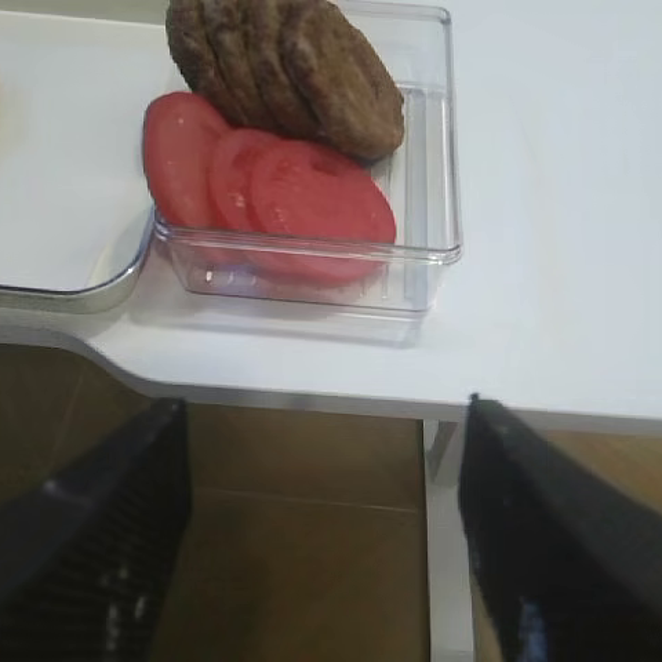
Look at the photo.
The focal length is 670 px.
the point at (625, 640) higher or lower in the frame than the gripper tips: Lower.
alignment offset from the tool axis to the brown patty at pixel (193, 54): Left by 6.3 cm / up by 6.3 cm.
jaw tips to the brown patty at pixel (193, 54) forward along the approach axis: 24.2 cm.
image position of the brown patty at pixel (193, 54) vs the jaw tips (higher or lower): Higher.
